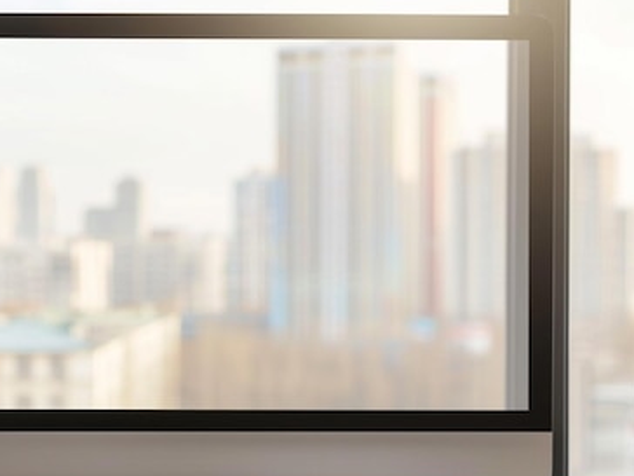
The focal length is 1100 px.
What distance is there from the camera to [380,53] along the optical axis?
4.61 feet

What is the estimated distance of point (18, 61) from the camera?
54.2 inches

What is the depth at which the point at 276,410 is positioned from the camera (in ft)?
4.45

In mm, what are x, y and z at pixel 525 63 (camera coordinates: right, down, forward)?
(260, -218, 1413)

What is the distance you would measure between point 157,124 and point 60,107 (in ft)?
0.41

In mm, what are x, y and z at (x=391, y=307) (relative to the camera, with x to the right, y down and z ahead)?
(93, 88, 1393)

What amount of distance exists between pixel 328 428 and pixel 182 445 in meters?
0.18

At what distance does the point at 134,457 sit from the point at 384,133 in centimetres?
51

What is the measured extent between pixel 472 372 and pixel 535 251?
170 millimetres

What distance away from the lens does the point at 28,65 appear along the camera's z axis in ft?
4.51

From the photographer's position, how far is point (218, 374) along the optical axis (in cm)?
136

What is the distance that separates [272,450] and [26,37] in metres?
0.60

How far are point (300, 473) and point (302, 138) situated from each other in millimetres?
417

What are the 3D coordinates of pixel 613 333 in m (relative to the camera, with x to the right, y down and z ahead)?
(0.49, 0.16, 1.86)

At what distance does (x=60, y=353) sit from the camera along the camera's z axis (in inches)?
52.9

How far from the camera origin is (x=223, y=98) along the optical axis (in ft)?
4.58

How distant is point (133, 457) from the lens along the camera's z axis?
133cm

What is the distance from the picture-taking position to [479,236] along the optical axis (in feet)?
4.65
